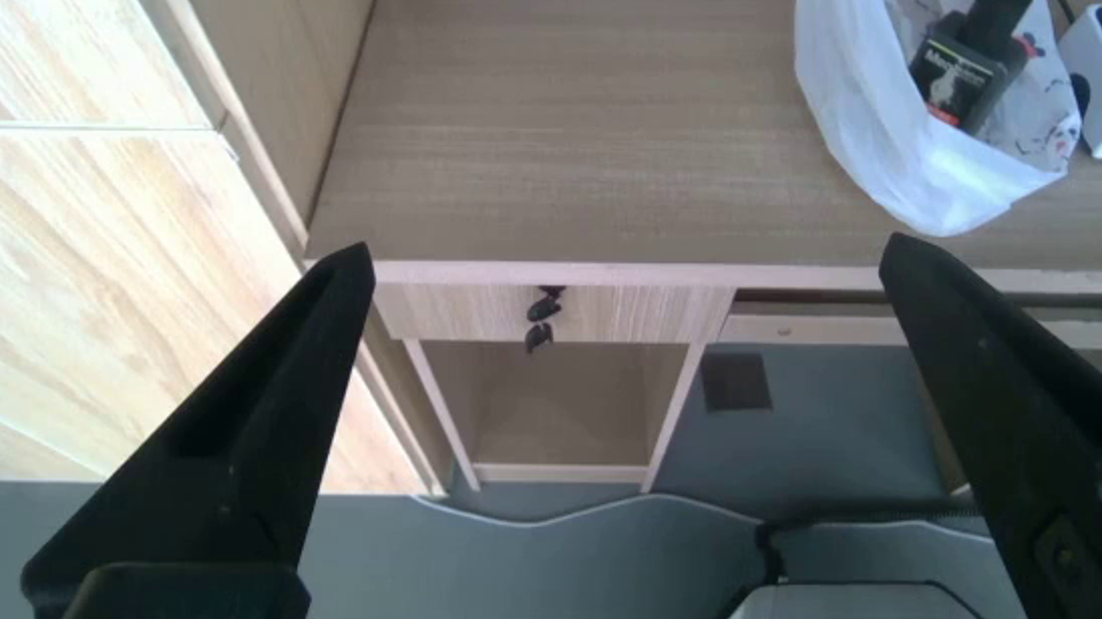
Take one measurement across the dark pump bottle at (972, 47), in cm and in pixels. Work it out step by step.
Actual size ≈ 6.3 cm
Edge pixels: (933, 24), (1016, 73)
Size in the image = √((1016 - 933)² + (73 - 24)²) = 96 px
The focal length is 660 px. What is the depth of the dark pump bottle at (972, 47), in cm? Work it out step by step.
Depth = focal length · actual size / size in the image = 660 · 6.3 / 96 = 43.3 cm
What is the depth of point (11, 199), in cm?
42.7
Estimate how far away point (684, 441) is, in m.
1.12
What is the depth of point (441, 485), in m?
1.02
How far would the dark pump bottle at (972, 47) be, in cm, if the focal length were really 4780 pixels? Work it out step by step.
Depth = focal length · actual size / size in the image = 4780 · 6.3 / 96 = 313.7 cm
